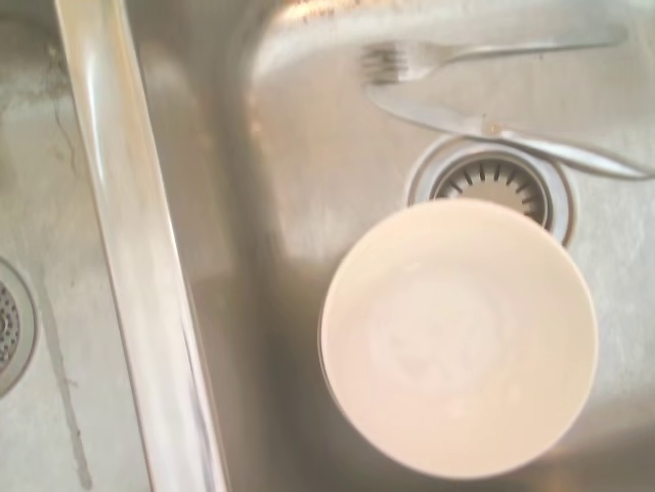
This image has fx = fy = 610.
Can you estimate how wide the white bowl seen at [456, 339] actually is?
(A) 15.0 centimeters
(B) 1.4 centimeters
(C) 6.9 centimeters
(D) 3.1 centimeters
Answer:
(A) 15.0 centimeters
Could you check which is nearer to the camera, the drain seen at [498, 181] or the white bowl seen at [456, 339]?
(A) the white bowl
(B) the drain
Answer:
(A) the white bowl
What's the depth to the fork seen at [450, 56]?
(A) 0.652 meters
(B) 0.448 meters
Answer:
(B) 0.448 meters
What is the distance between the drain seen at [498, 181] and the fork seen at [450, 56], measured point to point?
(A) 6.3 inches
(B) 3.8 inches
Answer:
(B) 3.8 inches
